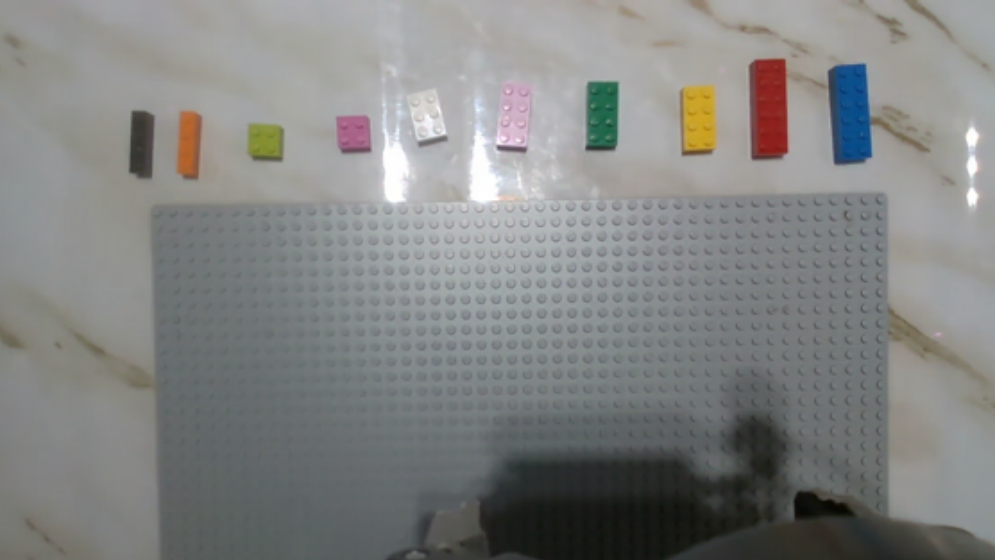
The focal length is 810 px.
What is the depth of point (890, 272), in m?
0.424
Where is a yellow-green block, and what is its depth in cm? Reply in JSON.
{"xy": [263, 135], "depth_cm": 41.7}
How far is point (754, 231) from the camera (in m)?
0.421
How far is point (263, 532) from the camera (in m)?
0.423
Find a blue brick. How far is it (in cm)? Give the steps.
Pixel: (845, 74)
Edge pixels: (846, 64), (854, 161)
Size in pixels = √((854 - 846)² + (161 - 64)²) = 97 px
Real size ≈ 4.9 cm
Depth = focal length · real size / size in pixels = 810 · 4.9 / 97 = 40.9 cm
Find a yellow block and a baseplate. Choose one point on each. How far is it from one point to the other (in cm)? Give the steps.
Yellow block: pixel (698, 97), depth ≈ 41.5 cm
Baseplate: pixel (591, 364), depth ≈ 42.2 cm
Difference across the image ≈ 14.7 cm
Depth difference = 42.2 - 41.5 = 0.7 cm
Distance = √(difference across the image² + depth difference²) = √(14.7² + 0.7²) = 14.7 cm
